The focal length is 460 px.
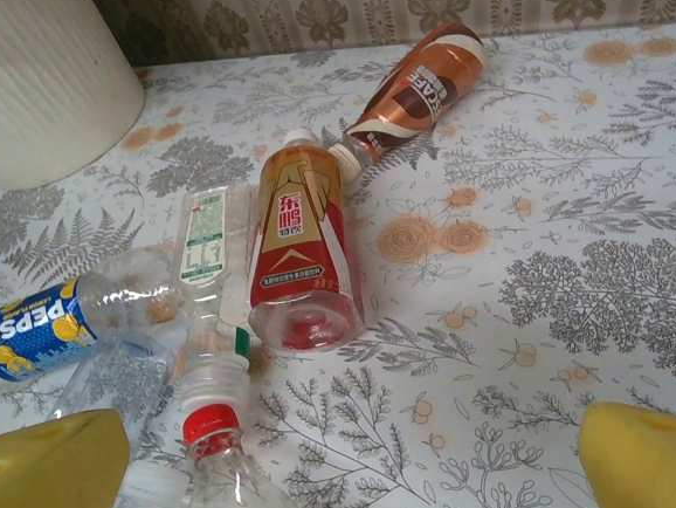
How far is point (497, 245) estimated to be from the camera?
1.038 ft

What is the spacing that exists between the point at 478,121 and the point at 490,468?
28.4cm

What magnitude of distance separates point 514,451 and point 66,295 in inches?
11.79

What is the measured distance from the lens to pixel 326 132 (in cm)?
44.5

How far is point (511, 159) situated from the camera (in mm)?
360

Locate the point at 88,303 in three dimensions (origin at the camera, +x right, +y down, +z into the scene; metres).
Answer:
(-0.168, 0.033, 0.309)

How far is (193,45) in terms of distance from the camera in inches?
25.44

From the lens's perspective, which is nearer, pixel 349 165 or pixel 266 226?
pixel 266 226

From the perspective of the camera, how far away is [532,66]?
0.423m

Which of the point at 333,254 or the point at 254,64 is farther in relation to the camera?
the point at 254,64

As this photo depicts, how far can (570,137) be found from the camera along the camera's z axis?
0.358 m

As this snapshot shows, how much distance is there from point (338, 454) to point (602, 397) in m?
0.149

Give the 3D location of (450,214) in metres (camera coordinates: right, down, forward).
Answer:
(0.085, -0.030, 0.344)

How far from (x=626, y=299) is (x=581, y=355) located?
0.155 feet

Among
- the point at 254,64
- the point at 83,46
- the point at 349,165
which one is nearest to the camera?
the point at 349,165

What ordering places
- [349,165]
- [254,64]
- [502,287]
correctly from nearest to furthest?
[502,287] < [349,165] < [254,64]

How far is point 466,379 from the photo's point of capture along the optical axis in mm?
267

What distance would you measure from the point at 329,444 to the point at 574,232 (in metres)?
0.212

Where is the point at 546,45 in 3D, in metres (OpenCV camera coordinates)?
(0.203, -0.204, 0.437)

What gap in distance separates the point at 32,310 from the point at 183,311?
110 millimetres

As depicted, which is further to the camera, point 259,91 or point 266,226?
point 259,91

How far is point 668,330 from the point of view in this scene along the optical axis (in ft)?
0.825

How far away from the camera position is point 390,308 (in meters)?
0.309
